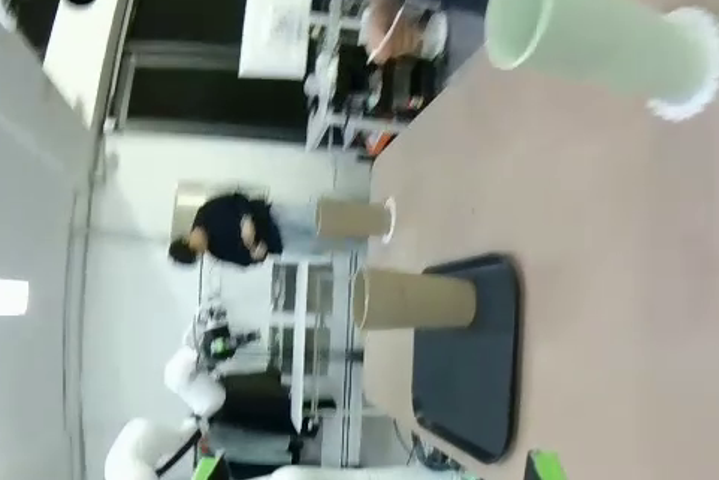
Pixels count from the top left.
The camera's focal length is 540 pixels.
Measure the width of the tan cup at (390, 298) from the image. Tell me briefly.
Looks like 2.8 in.

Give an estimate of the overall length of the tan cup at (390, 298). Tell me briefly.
6.7 in.

